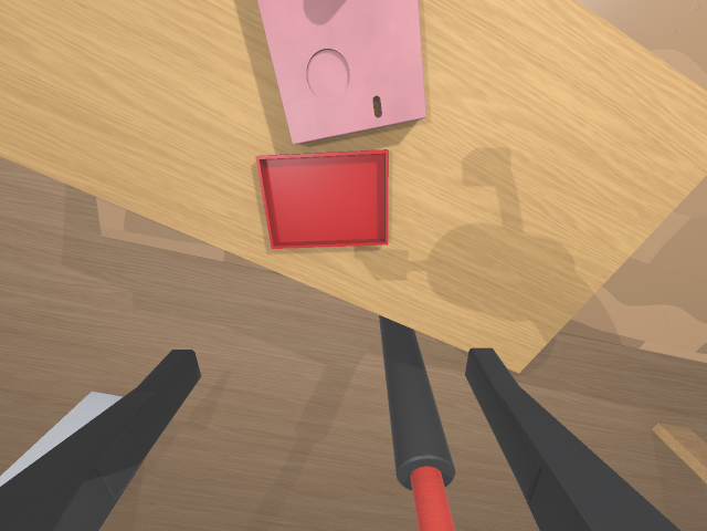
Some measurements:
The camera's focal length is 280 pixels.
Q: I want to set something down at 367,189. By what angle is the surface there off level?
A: Roughly 0°.
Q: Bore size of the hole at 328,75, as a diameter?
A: Roughly 1.3 inches.
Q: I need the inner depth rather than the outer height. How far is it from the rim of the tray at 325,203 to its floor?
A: Roughly 0.5 inches.
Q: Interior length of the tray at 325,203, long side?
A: Roughly 4.5 inches.
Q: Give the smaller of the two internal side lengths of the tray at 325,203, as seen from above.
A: Roughly 3.3 inches.
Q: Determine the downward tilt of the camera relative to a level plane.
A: Roughly 66°.
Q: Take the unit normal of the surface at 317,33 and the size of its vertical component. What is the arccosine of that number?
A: Roughly 0°.
